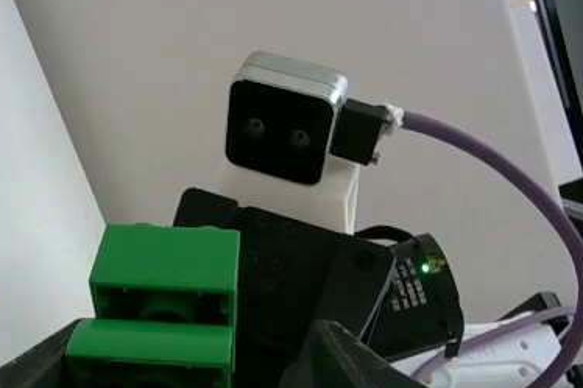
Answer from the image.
<question>Would you mind estimating how wide the green brick at pixel <158, 273> is in centimeters?</question>
<answer>2.0cm</answer>
<question>Length of the green brick at pixel <158, 273> (longest side) in centimeters?</question>
<answer>3.0cm</answer>
<question>please estimate depth for the green brick at pixel <158, 273>
(in centimeters)</question>
<answer>12.3cm</answer>
